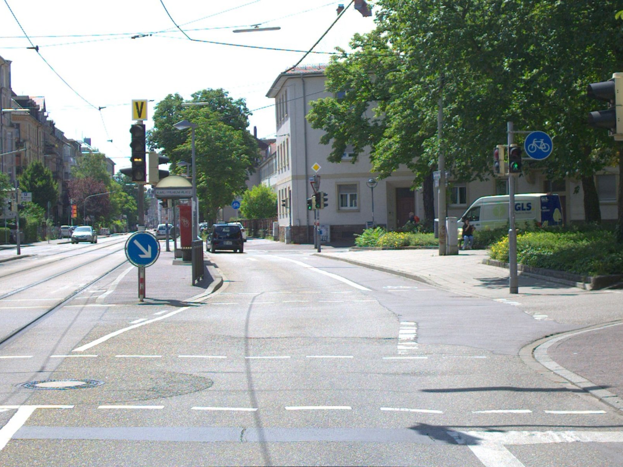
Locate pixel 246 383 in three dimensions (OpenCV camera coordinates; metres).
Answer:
(-0.62, 1.42, 12.74)

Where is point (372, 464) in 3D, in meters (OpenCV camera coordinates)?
(0.39, 1.46, 8.47)

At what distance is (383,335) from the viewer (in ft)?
61.5

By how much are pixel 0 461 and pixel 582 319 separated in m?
13.9

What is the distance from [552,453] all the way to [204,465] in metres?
2.39

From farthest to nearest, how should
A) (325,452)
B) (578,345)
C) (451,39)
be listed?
1. (451,39)
2. (578,345)
3. (325,452)

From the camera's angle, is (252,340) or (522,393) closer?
(522,393)

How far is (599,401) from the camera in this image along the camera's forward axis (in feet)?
38.5

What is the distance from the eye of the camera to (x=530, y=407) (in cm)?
1134

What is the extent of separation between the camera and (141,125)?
25011 mm

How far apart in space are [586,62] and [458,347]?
15218 mm

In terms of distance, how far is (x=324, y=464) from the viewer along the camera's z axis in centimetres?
840

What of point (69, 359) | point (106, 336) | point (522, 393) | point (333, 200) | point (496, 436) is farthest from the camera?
point (333, 200)

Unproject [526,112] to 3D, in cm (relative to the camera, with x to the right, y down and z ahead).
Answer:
(544, -304, 3378)

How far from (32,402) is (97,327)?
8.83 metres

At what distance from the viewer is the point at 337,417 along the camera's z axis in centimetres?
1045

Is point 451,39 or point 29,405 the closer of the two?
point 29,405

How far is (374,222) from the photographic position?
7991cm

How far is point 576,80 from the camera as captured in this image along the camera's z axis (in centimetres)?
3050

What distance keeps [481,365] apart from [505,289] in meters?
17.3

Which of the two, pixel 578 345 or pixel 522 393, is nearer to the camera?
pixel 522 393

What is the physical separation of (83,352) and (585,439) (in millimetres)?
7737

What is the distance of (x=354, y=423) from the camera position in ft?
33.1
